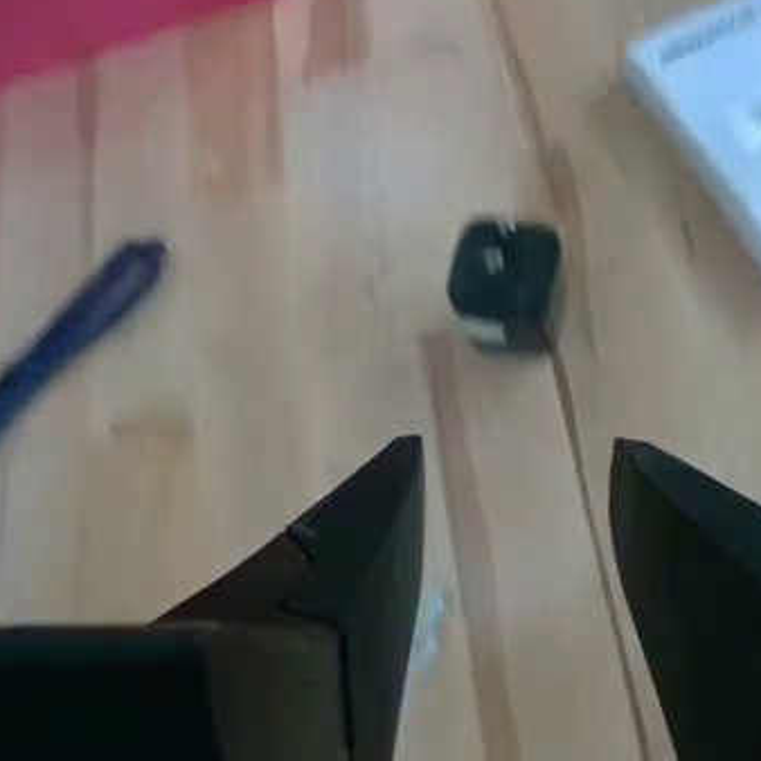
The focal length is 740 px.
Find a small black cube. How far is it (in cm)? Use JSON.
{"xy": [507, 280], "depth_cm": 22.0}
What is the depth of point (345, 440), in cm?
25.4
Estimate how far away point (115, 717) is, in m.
0.034
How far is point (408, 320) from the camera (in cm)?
26.6
